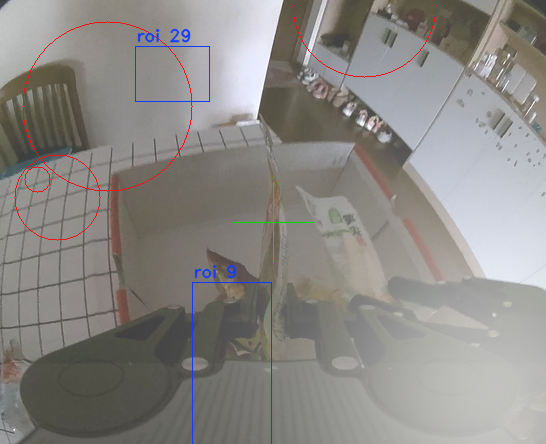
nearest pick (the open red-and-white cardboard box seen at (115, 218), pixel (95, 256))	The open red-and-white cardboard box seen at (115, 218)
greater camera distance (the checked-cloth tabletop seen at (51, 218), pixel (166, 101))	Pixel (166, 101)
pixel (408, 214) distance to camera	58.9 inches
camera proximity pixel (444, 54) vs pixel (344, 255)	Pixel (344, 255)
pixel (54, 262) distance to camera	9.3 inches
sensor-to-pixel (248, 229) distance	12.6 inches
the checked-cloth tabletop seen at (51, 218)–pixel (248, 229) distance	11.3 inches
